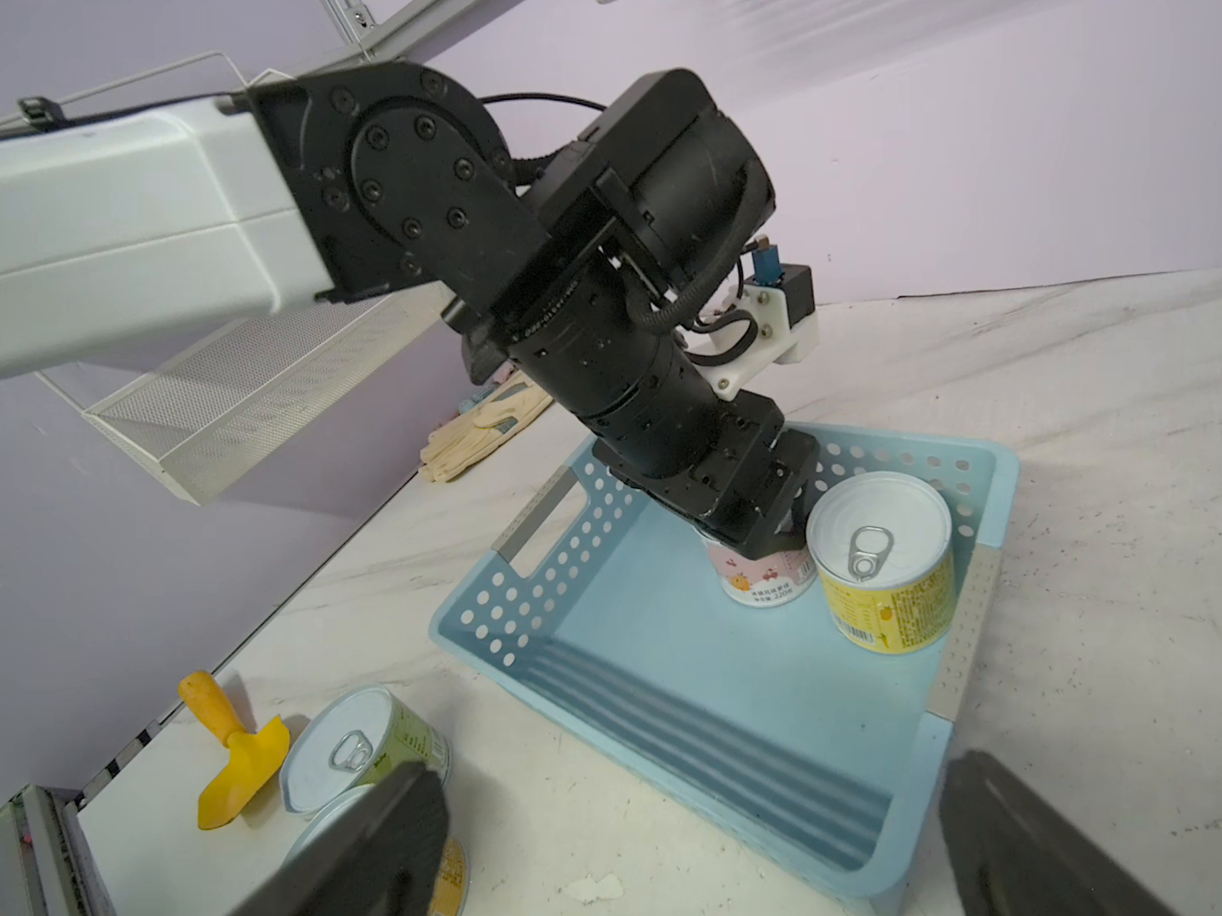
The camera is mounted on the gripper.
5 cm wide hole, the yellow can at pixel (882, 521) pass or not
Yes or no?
no
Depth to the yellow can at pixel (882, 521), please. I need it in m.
About 0.306 m.
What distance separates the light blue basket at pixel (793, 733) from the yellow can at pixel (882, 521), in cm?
Straight line: 11.8 cm.
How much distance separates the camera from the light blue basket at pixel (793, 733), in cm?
Maybe 30.6 cm.
